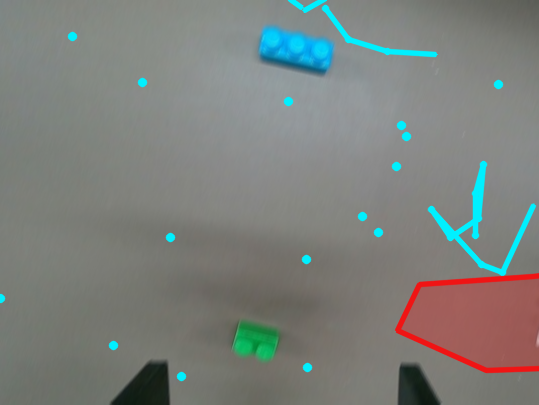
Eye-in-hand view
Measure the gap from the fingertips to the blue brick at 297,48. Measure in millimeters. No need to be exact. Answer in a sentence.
From the end effector fingertips to the blue brick at 297,48 it is 443 mm.
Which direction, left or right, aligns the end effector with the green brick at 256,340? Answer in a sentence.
To center on the green brick at 256,340, the arm must translate left.
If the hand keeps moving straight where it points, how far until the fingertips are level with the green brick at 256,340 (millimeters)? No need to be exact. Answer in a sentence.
Depth-wise, along the approach, the green brick at 256,340 lies in front of the fingers by 401 mm.
